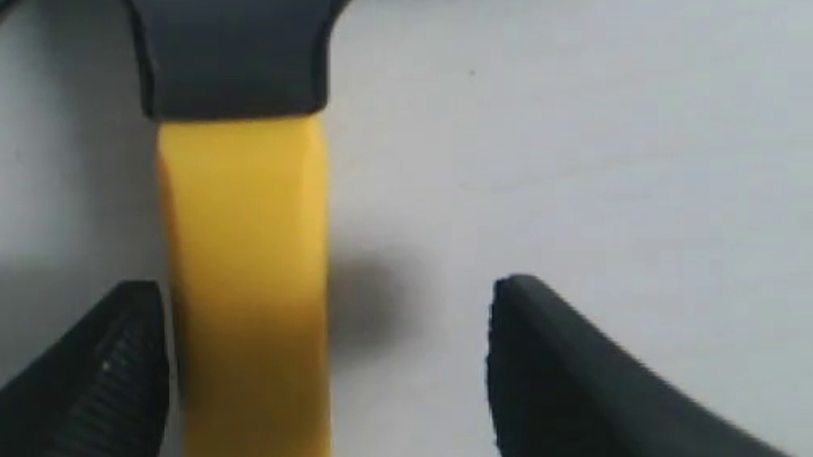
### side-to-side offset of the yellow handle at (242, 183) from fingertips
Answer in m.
left: 0.013 meters

